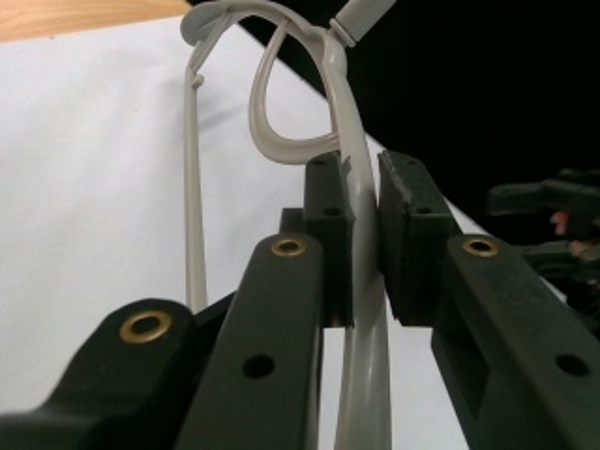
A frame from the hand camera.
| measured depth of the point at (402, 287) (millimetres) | 89 |
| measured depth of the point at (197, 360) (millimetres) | 68 |
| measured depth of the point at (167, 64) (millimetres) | 380 |
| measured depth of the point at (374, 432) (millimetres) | 87 |
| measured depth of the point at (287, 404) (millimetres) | 49 |
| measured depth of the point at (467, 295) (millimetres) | 67 |
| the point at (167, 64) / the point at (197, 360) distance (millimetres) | 369 |
